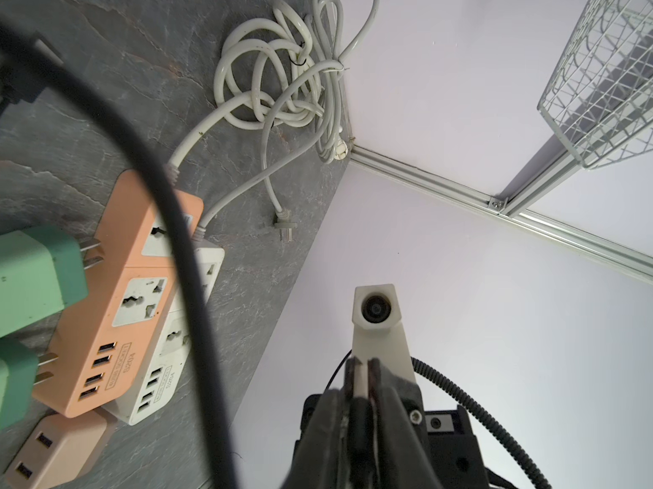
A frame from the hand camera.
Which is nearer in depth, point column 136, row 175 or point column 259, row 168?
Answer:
point column 136, row 175
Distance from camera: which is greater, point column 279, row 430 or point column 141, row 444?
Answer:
point column 279, row 430
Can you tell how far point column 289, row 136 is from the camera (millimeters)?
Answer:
387
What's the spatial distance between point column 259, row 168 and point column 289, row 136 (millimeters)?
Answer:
69
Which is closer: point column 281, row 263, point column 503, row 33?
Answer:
point column 503, row 33
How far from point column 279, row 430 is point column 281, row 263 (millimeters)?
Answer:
377
